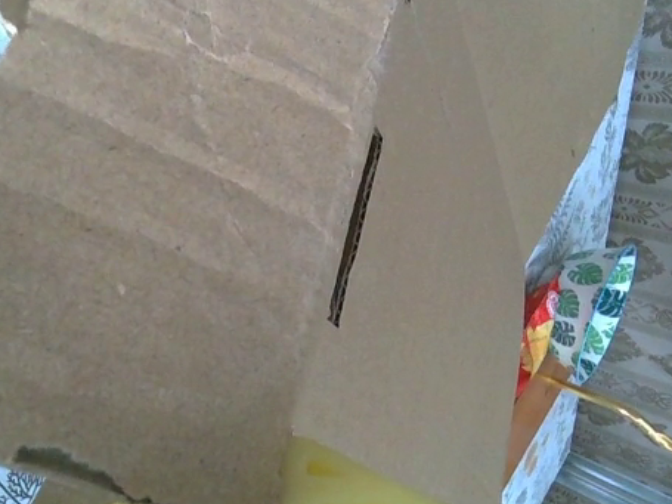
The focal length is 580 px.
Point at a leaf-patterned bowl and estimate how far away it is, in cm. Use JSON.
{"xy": [595, 278], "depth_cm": 44.1}
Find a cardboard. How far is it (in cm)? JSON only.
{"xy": [98, 305], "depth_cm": 6.5}
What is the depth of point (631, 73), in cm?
51.7
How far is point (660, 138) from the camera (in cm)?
56.0
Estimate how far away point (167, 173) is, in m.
0.071
